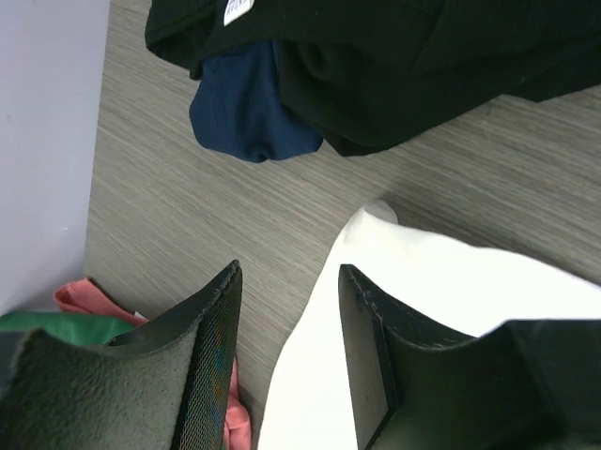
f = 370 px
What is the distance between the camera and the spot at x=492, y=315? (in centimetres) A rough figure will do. 18 centimetres
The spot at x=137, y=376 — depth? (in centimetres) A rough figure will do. 5 centimetres
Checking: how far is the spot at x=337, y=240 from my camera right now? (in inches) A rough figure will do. 9 inches
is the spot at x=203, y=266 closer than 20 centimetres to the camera nope
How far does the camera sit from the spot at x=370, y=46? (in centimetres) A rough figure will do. 13 centimetres
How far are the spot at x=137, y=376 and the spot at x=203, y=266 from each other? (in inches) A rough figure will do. 10 inches
